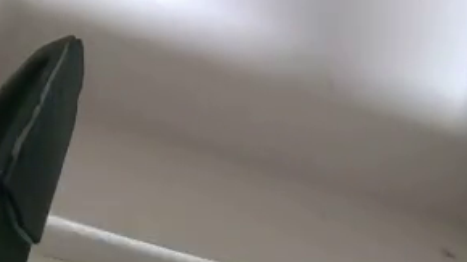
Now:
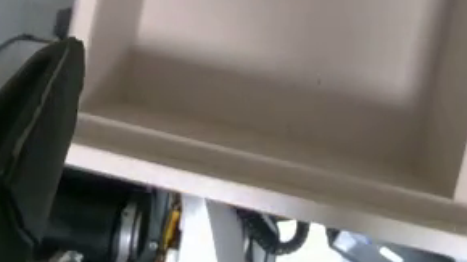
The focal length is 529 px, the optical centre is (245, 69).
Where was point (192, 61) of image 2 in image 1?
[122, 33]
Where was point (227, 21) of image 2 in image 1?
out of view
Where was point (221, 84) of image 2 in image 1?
[169, 74]
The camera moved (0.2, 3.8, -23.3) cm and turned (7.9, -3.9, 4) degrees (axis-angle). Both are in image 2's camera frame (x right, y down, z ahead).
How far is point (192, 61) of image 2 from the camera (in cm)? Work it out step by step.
Match in image 1: (122, 33)
Lens distortion: small
Without the rotation = (122, 33) rotated by (-7.9, 3.9, -4) degrees = (160, 113)
Parallax in y = 113 − 61 = 52 px
Pixels from centre = 113 − 69 = 44 px
Depth = (focal length × move down − pixels from centre × move ahead) ÷ parallax = (529 × 3.8 − 44 × (-23.3)) ÷ 52 = (2010.2 − (-1025.2)) ÷ 52 = 3035.4 ÷ 52 = 58.4 cm
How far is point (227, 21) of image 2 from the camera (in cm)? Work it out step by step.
Match in image 1: out of view, so can't triangulate
Depth ≈ 58.8 cm
